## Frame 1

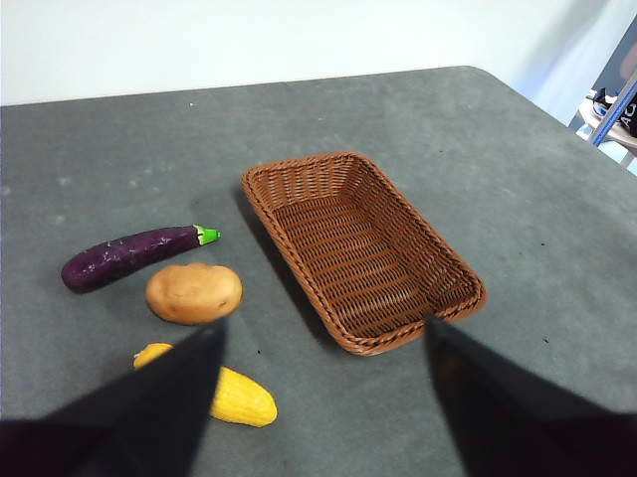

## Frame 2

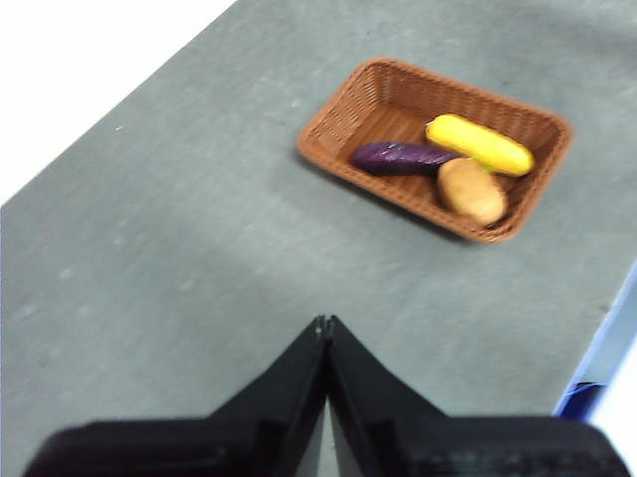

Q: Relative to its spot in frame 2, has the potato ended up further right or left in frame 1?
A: left
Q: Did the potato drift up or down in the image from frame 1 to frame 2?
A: up
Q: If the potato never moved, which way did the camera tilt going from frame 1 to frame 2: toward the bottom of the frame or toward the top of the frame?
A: toward the bottom of the frame
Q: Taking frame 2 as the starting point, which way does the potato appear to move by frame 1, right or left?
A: left
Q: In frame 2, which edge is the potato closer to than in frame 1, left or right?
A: right
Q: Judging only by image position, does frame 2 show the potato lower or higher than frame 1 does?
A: higher
